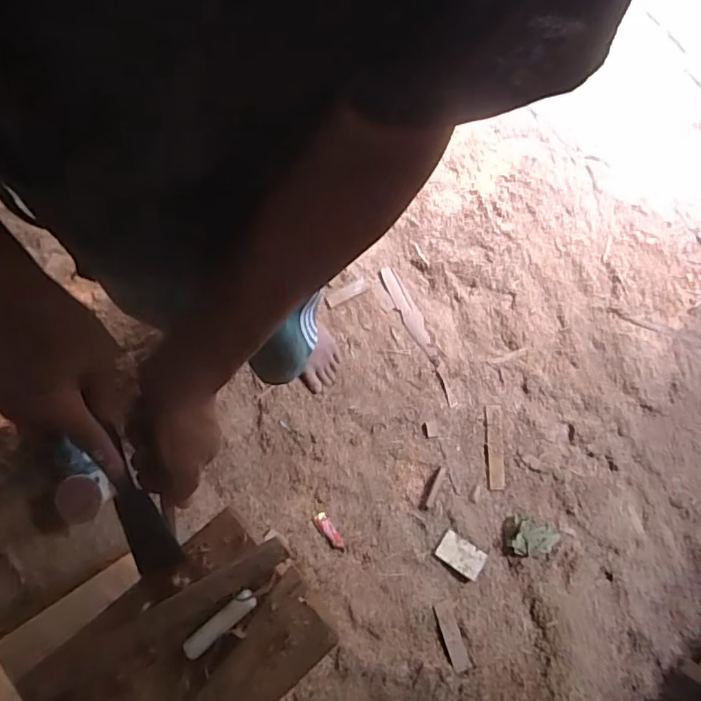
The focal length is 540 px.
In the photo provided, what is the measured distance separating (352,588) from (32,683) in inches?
27.13

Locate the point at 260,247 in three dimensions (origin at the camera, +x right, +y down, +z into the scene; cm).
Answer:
(-5.8, -6.6, 34.6)

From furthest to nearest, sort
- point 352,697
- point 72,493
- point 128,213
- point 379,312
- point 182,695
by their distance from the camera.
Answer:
point 379,312 > point 72,493 > point 352,697 > point 182,695 > point 128,213

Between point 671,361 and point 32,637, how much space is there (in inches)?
50.63

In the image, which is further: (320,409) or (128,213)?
(320,409)

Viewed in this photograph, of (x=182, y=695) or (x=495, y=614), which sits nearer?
(x=182, y=695)

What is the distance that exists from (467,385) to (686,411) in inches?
18.56

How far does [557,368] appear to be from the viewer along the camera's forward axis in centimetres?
125.4

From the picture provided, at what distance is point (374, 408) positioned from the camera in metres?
1.211

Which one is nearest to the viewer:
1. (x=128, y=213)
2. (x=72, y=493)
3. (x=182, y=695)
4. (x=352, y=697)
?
(x=128, y=213)

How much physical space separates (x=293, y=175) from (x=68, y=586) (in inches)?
43.53

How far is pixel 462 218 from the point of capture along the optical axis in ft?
4.368

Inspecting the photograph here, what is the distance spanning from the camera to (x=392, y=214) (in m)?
0.361

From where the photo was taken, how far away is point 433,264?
4.289 feet

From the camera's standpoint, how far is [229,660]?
1.489ft

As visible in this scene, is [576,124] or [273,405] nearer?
[273,405]

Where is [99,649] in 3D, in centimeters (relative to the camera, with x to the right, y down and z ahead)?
(-21.6, 25.8, 46.4)

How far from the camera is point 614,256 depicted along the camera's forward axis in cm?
129.0

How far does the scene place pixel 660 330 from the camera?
1.241m

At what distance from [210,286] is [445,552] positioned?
0.909 metres

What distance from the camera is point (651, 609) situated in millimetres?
1066

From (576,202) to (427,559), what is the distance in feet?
3.011

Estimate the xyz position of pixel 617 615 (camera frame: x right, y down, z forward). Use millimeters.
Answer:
(529, 525, 1065)
